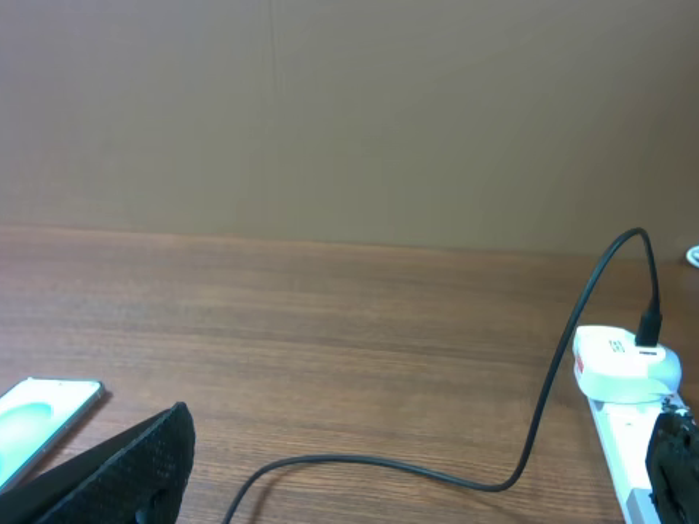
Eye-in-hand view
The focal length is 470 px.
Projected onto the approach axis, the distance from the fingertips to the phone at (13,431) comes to 16.8 cm.
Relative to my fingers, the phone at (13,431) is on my left.
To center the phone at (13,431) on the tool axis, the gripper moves 28.0 cm to the left and 16.8 cm down.
